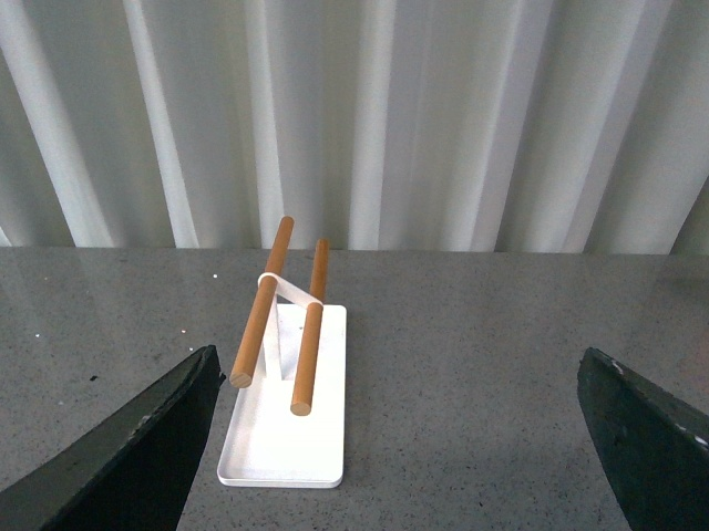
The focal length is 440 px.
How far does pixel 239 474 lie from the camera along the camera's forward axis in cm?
37.8

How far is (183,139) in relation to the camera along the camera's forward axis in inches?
24.02

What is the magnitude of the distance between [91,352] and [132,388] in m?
0.09

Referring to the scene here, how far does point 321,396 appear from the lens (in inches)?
17.95

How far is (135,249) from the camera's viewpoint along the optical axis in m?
0.71

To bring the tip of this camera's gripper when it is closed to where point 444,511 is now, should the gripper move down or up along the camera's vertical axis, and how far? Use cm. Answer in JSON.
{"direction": "down", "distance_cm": 17.4}

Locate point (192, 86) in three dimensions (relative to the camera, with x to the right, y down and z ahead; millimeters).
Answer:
(-216, -248, 586)

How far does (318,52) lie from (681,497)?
59.8 cm

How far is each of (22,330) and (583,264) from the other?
805mm

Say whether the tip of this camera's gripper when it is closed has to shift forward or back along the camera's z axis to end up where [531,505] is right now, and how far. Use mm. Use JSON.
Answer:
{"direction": "forward", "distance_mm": 264}

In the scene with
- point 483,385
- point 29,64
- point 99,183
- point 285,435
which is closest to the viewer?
point 285,435

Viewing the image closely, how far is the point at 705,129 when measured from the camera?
63.7 cm

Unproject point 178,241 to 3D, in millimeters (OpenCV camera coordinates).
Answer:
(-282, -49, 710)

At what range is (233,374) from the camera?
0.29 m

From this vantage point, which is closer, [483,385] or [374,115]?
[483,385]

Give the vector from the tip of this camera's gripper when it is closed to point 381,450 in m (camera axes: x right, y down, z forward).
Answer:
(0.017, 0.143, 0.304)

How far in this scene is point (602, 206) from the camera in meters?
0.73

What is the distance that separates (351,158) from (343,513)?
0.47 metres

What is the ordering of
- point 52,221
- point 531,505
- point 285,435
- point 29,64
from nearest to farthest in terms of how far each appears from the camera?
point 531,505 → point 285,435 → point 29,64 → point 52,221

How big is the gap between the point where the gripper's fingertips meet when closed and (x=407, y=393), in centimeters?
38.6

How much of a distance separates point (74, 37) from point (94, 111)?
0.305ft

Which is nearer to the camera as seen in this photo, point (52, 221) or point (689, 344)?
point (689, 344)

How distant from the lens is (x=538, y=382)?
19.31 inches

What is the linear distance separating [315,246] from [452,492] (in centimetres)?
45.0

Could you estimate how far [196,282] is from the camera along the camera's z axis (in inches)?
24.87

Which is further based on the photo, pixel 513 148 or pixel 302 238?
pixel 302 238

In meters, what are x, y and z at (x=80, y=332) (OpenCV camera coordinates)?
(-0.331, 0.073, 0.531)
